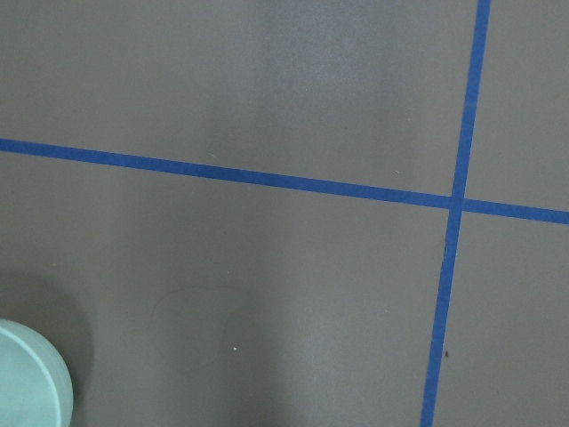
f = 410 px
| the spot at (7, 169) camera depth | 33 cm |
| depth at the spot at (404, 84) | 33 cm |
| the spot at (291, 20) observed depth | 33 cm |
| lens-to-spot at (490, 258) distance | 33 cm |
| distance camera to the spot at (467, 164) | 33 cm |
| the spot at (295, 250) camera distance | 33 cm |
| estimated depth of the spot at (218, 316) | 33 cm |
